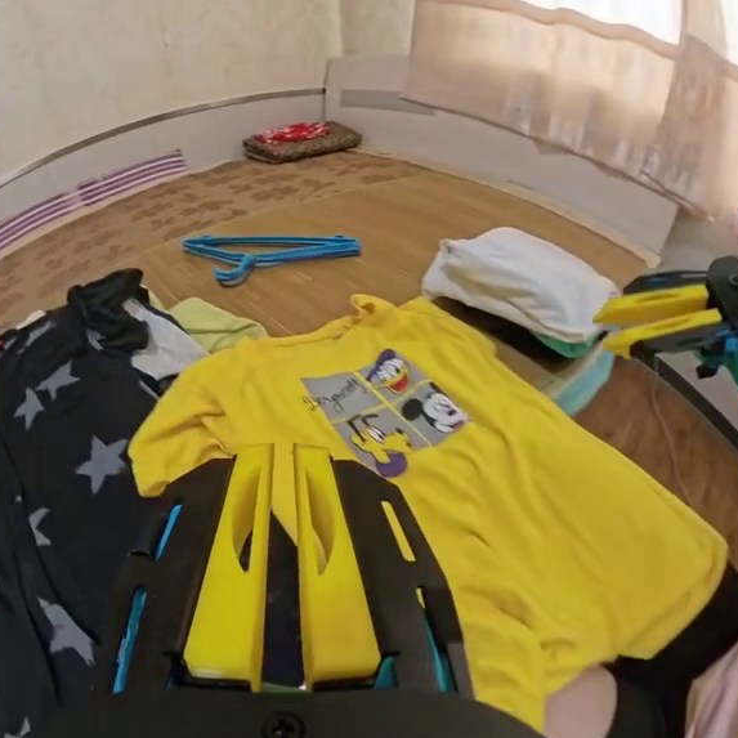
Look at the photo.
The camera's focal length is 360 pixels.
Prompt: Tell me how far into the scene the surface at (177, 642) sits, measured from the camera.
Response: About 4.7 centimeters.

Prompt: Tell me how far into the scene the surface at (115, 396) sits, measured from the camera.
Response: About 42.5 centimeters.

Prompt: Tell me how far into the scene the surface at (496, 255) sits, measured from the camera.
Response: About 66.5 centimeters.

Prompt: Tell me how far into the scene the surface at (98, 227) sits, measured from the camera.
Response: About 131.0 centimeters.

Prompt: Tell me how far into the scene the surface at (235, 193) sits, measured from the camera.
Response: About 146.0 centimeters.

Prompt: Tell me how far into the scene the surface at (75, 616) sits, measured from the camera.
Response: About 21.9 centimeters.

